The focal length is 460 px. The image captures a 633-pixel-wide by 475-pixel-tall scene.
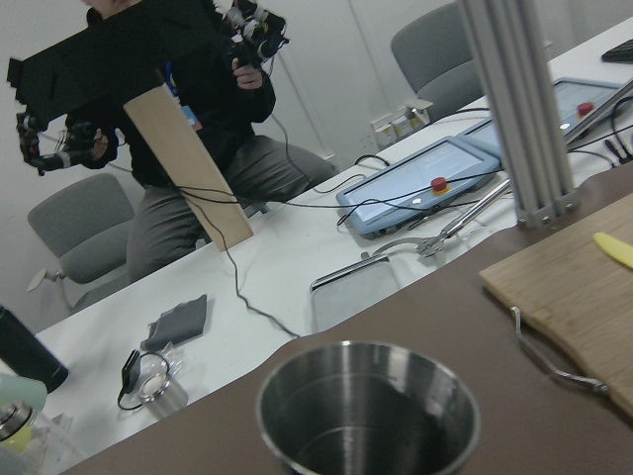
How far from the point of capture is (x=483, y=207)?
77.8 cm

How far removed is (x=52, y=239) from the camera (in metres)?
2.038

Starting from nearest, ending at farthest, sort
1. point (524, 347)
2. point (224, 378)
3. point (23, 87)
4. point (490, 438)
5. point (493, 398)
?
point (490, 438)
point (493, 398)
point (524, 347)
point (224, 378)
point (23, 87)

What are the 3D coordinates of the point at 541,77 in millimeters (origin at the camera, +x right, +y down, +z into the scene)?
(228, -165, 466)

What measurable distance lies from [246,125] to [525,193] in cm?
108.1

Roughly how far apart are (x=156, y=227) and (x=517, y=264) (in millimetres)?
1038

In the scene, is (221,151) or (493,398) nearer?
(493,398)

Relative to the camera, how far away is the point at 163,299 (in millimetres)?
1034

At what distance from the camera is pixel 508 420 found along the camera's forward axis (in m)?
0.367

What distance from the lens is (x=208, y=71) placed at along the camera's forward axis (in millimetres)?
1342

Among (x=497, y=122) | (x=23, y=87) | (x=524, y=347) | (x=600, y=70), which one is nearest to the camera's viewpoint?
(x=524, y=347)

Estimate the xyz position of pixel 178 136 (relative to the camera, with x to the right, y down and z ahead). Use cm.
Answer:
(-29.9, -22.5, 99.2)

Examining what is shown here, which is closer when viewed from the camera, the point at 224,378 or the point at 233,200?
the point at 224,378

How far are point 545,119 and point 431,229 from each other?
0.348 meters

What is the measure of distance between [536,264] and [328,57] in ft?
6.705

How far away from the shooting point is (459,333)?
46.1 centimetres

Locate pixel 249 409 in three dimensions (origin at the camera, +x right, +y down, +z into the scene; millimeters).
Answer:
(-73, 183, 498)

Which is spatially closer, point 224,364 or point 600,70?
point 224,364

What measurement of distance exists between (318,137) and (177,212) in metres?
1.254

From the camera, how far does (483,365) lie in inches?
16.51

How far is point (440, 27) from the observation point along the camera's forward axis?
1871 millimetres

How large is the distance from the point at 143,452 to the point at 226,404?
0.336ft

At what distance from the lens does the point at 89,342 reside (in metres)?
1.007
